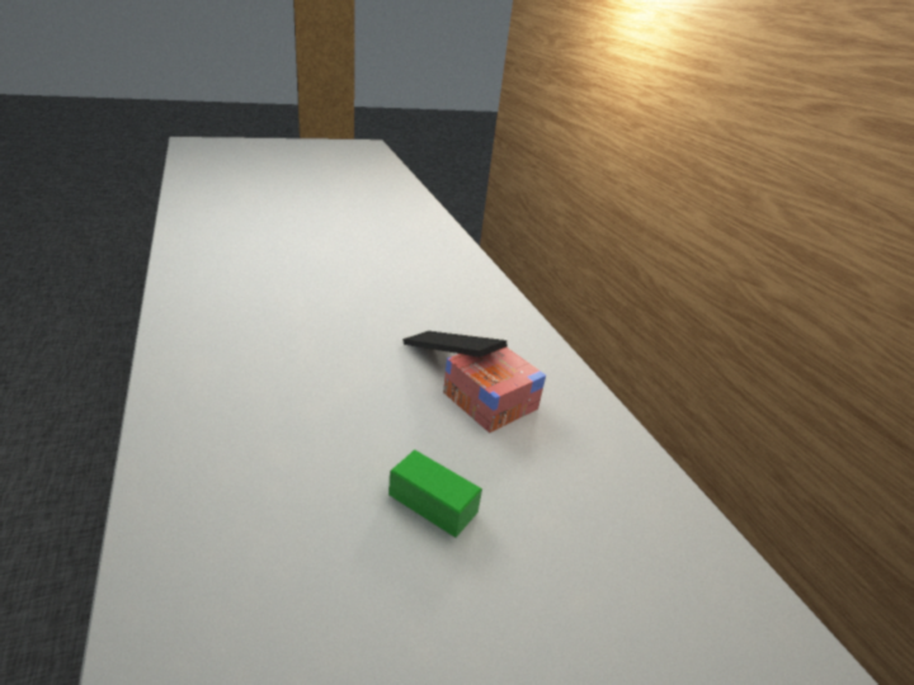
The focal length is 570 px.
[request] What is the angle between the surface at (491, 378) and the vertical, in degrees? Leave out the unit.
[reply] 90
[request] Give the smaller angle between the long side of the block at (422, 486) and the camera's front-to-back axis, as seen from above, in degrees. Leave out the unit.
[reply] 59
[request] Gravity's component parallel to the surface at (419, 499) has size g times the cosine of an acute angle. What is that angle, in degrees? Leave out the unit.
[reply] 0
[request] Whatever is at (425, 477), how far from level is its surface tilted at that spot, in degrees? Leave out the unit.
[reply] 0
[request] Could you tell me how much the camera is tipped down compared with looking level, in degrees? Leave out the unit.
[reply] 33
